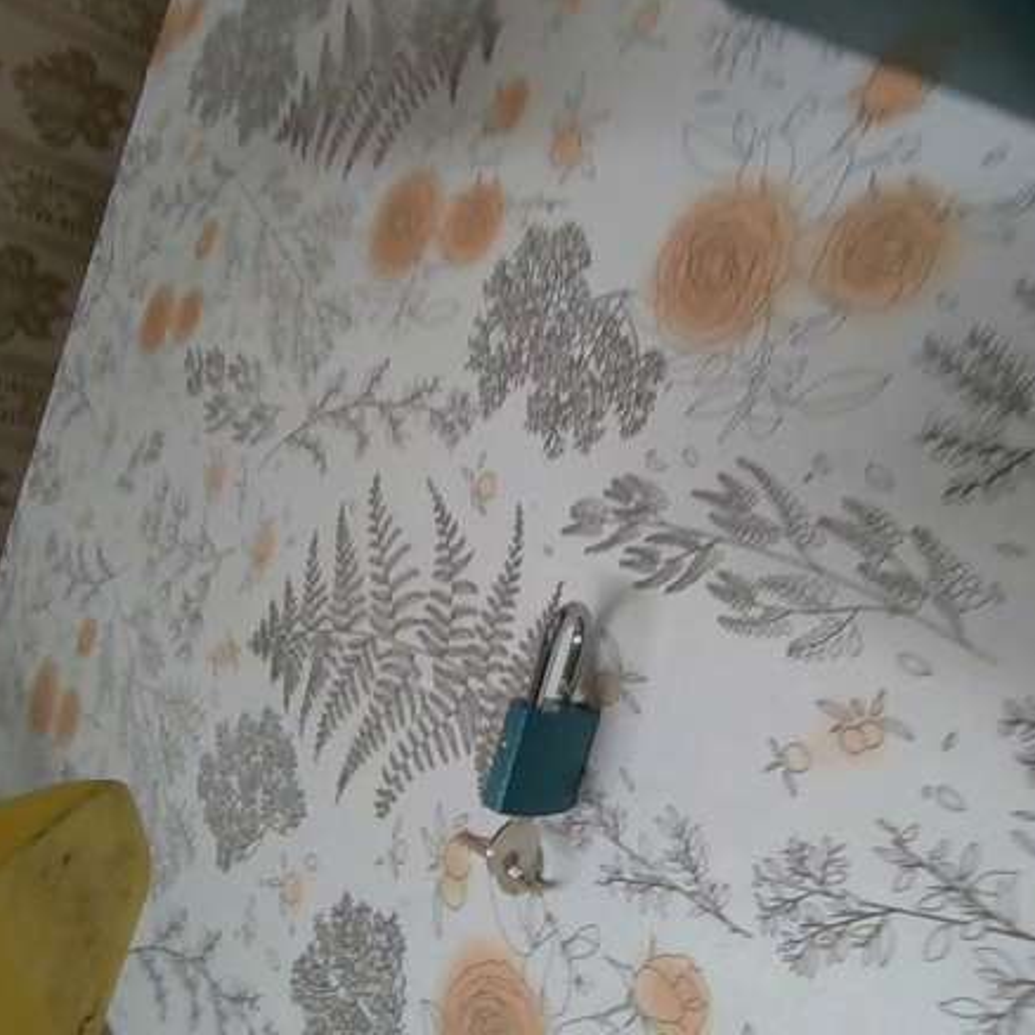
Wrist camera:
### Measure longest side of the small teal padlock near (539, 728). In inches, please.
~1.9 inches

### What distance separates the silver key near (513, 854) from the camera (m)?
~0.211 metres

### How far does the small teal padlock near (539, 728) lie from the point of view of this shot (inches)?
~8.1 inches

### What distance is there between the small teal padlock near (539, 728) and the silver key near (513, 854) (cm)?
~3.2 centimetres

